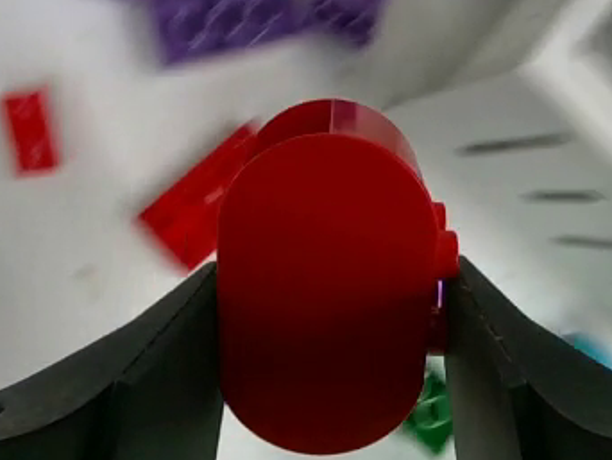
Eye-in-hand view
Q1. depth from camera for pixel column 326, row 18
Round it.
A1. 31 centimeters.

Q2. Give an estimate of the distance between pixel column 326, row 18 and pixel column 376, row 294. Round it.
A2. 21 centimeters.

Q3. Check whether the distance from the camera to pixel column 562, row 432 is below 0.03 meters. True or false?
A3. False.

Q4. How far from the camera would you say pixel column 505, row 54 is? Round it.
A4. 27 centimeters.

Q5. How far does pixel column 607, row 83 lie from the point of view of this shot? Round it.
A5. 22 centimeters.

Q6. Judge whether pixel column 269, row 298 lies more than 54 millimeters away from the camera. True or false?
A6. True.

